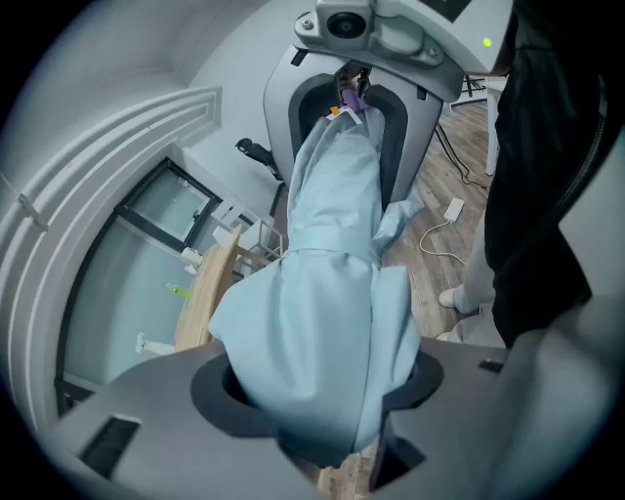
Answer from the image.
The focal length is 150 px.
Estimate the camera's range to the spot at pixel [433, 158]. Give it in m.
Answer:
1.091 metres
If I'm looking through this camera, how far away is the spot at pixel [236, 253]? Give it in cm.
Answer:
84.5 centimetres
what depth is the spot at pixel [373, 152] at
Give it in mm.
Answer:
88 millimetres
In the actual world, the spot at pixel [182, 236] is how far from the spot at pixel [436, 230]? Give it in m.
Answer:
2.405 metres
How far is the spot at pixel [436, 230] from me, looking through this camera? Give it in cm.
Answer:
85.2 centimetres
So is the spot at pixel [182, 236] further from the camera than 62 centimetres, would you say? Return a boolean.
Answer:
True
